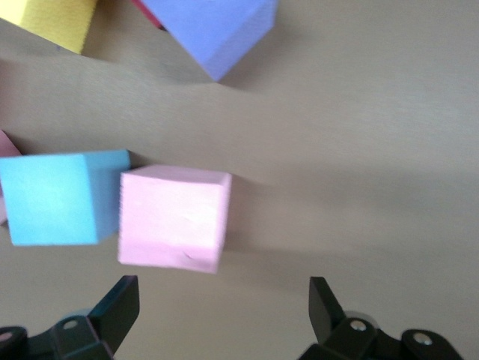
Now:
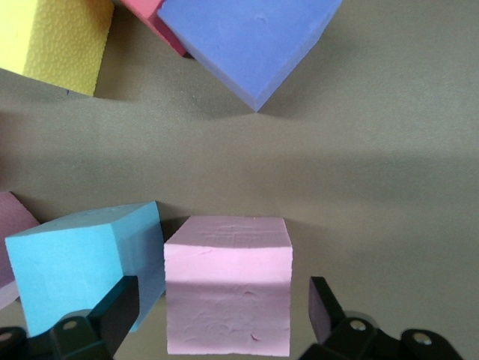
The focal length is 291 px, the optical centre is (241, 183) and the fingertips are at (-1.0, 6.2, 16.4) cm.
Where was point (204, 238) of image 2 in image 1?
[157, 174]
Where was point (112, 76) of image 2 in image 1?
[98, 38]
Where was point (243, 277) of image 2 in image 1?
[182, 206]
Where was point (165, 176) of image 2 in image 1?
[135, 129]
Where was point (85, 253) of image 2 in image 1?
[61, 176]
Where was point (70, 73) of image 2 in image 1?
[60, 30]
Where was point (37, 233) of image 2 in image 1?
[22, 156]
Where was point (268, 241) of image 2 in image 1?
[206, 180]
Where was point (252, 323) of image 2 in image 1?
[187, 244]
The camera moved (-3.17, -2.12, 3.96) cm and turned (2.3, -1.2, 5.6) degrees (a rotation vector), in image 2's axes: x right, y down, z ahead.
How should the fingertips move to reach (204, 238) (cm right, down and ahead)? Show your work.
Same point in image 1: (157, 174)
Lens distortion: small
Without the rotation = (157, 174) rotated by (-2.3, 1.2, -5.6) degrees = (164, 194)
Parallax in y = 194 - 238 = -44 px
Pixels from centre = 194 - 183 = 11 px
Depth = (focal length * move down - pixels from centre * move ahead) / parallax = (291 * (-2.12) - 11 * 3.96) / (-44) = (-616.92 - 43.56) / (-44) = -660.48 / (-44) = 15.0 cm
Right of the camera = (x - centre x) * depth / focal length = (204 - 241) * 15.0 / 291 = -1.9 cm
Down from the camera = (y - centre y) * depth / focal length = (238 - 183) * 15.0 / 291 = 2.8 cm
From the fingertips = (right, down, depth) - fingertips = (-1.9, 2.8, 15.0) - (-1.0, 6.2, 16.4) = (-0.9, -3.4, -1.4) cm
Between the fingers? no
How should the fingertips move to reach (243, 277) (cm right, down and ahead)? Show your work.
Same point in image 1: (182, 206)
Lens distortion: small
Without the rotation = (182, 206) rotated by (-2.3, 1.2, -5.6) degrees = (191, 223)
Parallax in y = 223 - 277 = -54 px
Pixels from centre = 223 - 183 = 40 px
Depth = (focal length * move down - pixels from centre * move ahead) / parallax = (291 * (-2.12) - 40 * 3.96) / (-54) = (-616.92 - 158.4) / (-54) = -775.32 / (-54) = 14.4 cm
Right of the camera = (x - centre x) * depth / focal length = (243 - 241) * 14.4 / 291 = 0.1 cm
Down from the camera = (y - centre y) * depth / focal length = (277 - 183) * 14.4 / 291 = 4.7 cm
From the fingertips = (right, down, depth) - fingertips = (0.1, 4.7, 14.4) - (-1.0, 6.2, 16.4) = (1.1, -1.5, -2.0) cm
Between the fingers? maybe
